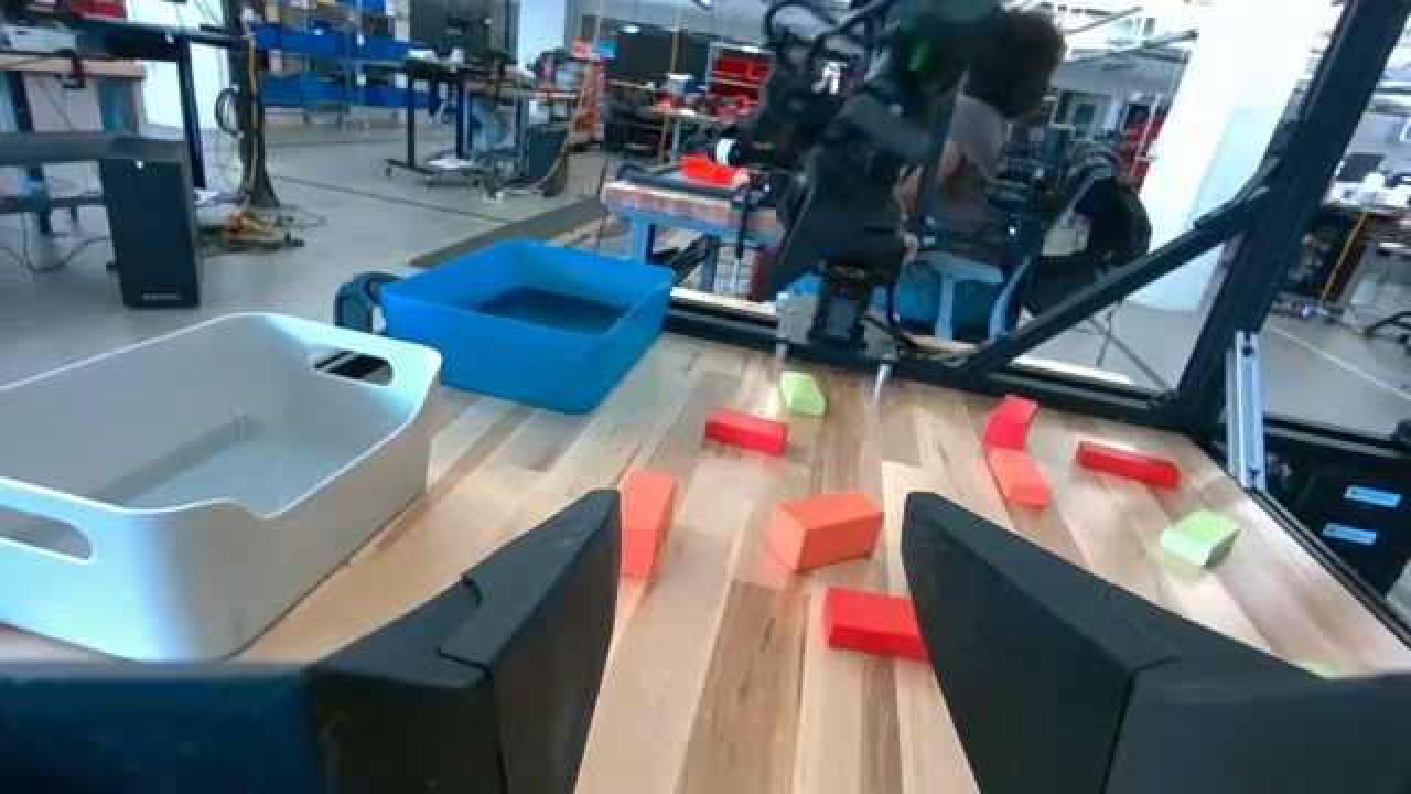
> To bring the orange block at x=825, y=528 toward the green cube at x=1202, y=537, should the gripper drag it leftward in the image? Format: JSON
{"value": "no"}
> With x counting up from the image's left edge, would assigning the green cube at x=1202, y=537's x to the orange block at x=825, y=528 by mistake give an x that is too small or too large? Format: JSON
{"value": "too large"}
